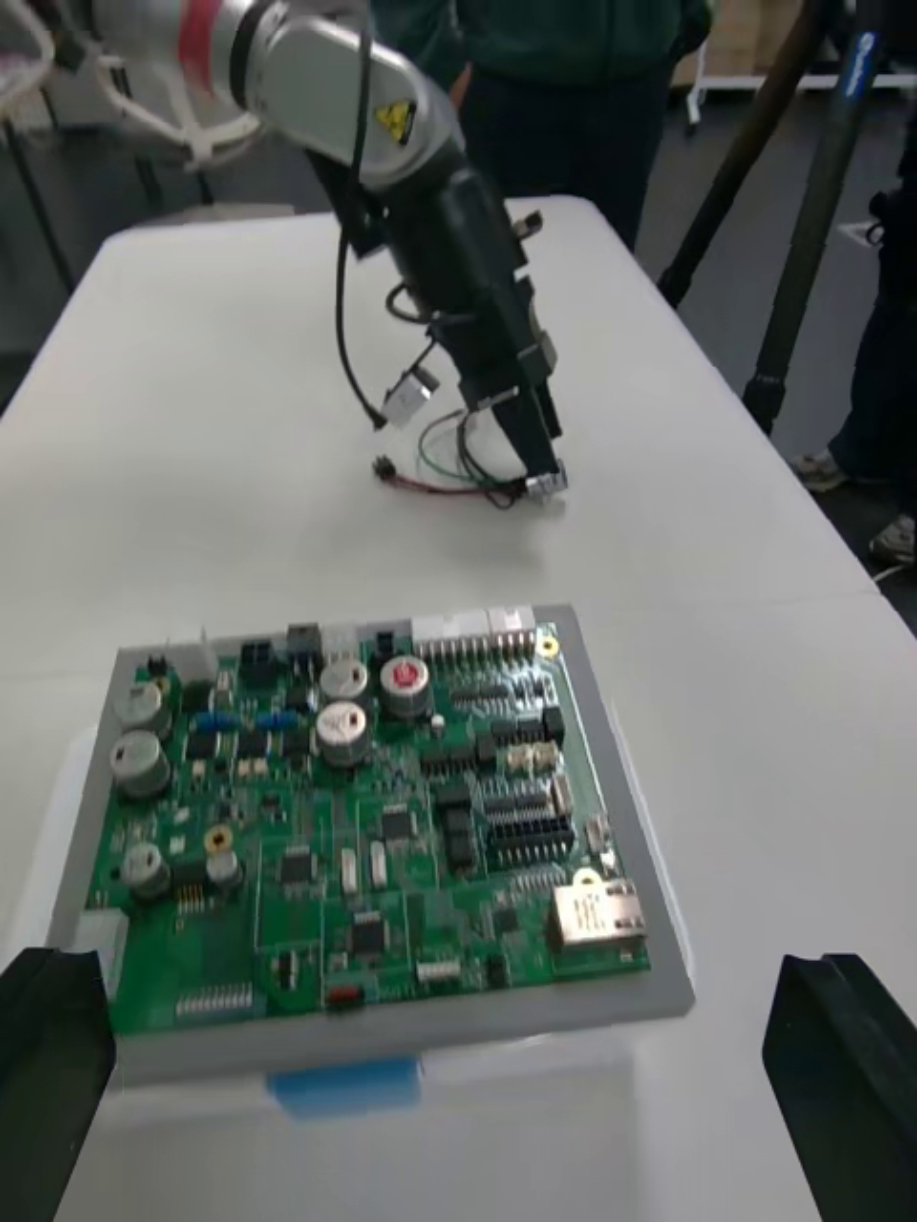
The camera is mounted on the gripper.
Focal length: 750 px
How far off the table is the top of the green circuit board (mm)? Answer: Approximately 159 millimeters.
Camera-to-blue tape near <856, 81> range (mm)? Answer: Approximately 835 millimeters.
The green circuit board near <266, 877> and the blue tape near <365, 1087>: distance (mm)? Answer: Approximately 80 millimeters.
